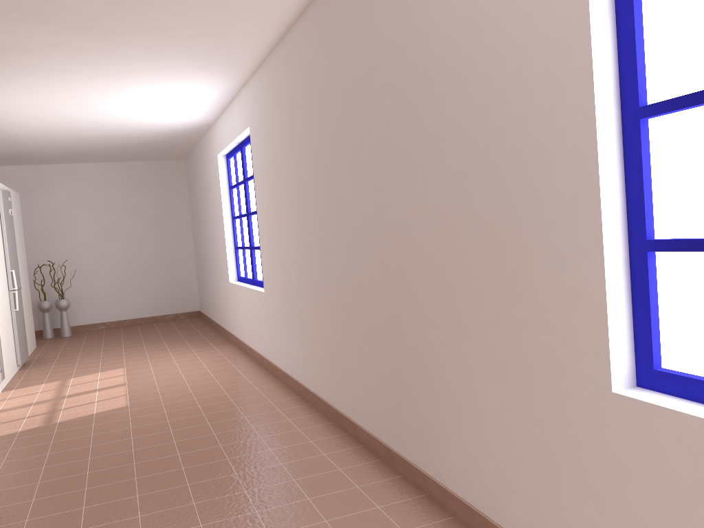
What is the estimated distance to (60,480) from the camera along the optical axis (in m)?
3.22

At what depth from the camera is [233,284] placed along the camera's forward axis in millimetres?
6695

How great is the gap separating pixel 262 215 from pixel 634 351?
150 inches

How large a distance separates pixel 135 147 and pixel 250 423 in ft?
17.4

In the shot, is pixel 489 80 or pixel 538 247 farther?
pixel 489 80

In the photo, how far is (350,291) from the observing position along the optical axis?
11.0 ft

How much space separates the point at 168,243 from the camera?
31.3 ft

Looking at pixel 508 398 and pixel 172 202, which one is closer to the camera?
pixel 508 398

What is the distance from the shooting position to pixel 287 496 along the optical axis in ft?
9.14

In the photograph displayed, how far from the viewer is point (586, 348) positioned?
1.68 metres

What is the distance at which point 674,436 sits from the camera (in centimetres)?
144

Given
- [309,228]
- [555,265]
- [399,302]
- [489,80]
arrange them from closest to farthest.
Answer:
[555,265] → [489,80] → [399,302] → [309,228]

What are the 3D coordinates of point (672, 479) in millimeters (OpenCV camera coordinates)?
(763, 513, 1451)

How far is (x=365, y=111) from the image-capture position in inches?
115

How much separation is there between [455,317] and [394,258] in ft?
1.80

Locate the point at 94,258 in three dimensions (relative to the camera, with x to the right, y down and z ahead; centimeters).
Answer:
(-387, -9, 915)

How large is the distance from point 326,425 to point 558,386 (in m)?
2.20

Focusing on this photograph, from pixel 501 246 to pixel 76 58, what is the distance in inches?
135

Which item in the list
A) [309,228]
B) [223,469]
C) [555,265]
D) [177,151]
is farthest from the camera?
[177,151]

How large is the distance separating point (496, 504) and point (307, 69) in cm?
262

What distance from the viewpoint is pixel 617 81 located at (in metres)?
1.59

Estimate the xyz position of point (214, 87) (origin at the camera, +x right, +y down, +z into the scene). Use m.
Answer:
(-1.18, -1.51, 5.23)

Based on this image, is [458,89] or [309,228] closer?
[458,89]
